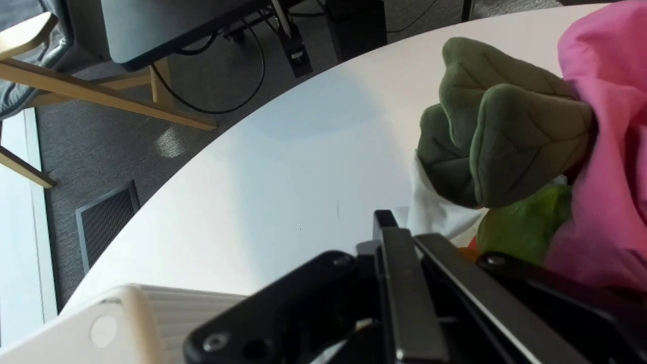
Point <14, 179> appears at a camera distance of 149.3 cm.
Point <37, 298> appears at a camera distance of 126.2 cm.
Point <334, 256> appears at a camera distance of 11.8 cm.
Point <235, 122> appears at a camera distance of 134.2 cm.
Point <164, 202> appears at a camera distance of 38.0 cm.
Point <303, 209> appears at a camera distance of 34.0 cm.
